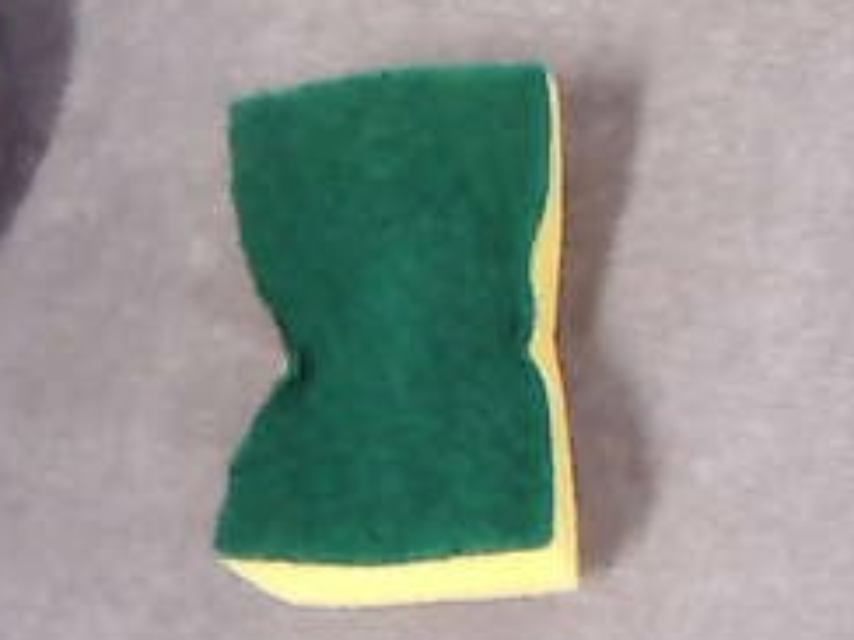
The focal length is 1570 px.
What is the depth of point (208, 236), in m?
0.352
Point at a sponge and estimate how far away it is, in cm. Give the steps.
Pixel: (400, 473)
Edge pixels: (378, 76), (400, 603)
Span in pixels = √((400 − 378)² + (603 − 76)²) = 527 px
Physical span ≈ 10.2 cm
Distance = focal length × physical span ÷ span in pixels = 1570 × 10.2 ÷ 527 = 30.4 cm
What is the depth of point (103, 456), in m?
0.344
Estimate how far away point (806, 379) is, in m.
0.308
